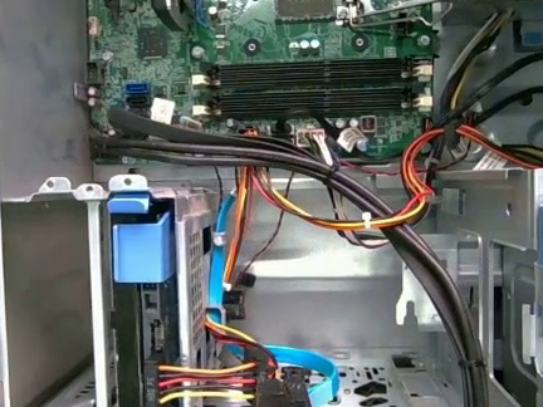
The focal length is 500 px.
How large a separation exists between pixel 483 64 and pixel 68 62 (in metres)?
0.285

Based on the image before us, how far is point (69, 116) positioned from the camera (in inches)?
13.12

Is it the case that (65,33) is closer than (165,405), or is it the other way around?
(165,405)

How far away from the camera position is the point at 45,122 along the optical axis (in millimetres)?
302

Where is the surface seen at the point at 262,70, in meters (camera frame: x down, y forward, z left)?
(-0.093, 0.348, 0.007)

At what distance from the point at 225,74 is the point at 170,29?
4.8 cm

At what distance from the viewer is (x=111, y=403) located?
229 mm

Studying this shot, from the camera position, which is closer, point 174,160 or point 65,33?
point 174,160

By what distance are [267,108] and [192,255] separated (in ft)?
0.460

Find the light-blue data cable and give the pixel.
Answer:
[283, 361]

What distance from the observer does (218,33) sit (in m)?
0.352

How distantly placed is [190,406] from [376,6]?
279mm

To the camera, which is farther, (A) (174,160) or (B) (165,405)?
(A) (174,160)

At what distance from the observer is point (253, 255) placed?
14.72 inches

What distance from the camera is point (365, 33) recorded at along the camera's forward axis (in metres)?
0.346

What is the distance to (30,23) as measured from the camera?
0.286m

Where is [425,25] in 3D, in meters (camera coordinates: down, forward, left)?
(-0.121, 0.342, -0.105)

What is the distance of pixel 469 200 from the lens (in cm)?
28.5
